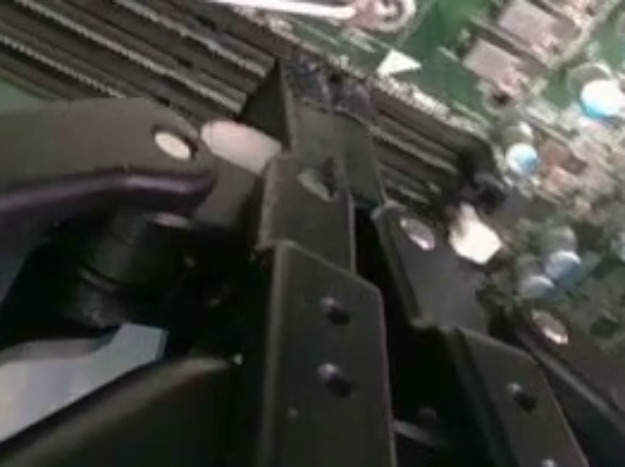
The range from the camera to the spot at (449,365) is 9.9 centimeters.
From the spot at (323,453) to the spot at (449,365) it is 2.8 centimeters.
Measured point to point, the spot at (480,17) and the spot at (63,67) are 8.5 centimeters apart.
